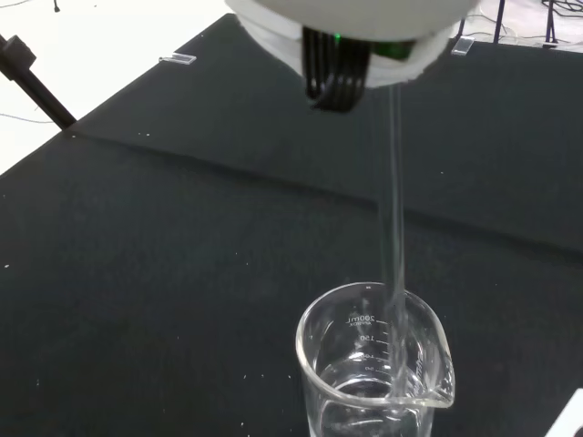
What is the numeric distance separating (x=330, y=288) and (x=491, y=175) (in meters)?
0.191

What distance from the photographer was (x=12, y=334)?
1.310ft

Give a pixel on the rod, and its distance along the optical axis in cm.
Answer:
(394, 209), 46.3 cm

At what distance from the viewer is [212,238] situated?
45.7 centimetres

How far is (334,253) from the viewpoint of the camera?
0.432 metres

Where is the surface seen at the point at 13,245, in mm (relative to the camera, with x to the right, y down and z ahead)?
(-236, 22, 473)

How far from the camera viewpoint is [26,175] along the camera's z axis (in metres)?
0.551

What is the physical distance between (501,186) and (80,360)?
357 mm

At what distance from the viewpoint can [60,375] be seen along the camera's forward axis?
370 mm

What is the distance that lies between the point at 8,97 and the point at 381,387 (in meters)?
2.346

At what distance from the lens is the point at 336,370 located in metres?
0.311

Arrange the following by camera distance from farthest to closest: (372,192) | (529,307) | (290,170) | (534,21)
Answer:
(534,21), (290,170), (372,192), (529,307)

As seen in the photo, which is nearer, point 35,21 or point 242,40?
point 242,40

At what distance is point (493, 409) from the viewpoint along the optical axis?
0.328 m

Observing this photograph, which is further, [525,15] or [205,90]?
[525,15]

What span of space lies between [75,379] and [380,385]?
0.199 m

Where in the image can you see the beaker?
(364, 351)

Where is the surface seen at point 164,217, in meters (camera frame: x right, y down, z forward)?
(-0.113, -0.002, 0.483)

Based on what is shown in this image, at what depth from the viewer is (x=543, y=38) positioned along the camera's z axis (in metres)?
2.397
